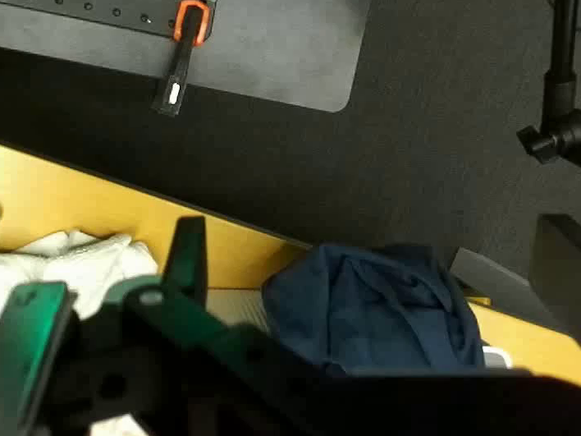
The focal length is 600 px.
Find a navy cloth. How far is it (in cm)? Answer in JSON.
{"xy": [370, 314], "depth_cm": 57.2}
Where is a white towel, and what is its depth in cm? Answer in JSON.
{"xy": [67, 257], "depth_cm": 64.5}
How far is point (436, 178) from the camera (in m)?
1.57
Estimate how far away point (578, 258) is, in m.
0.14
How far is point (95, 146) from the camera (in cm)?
138.8
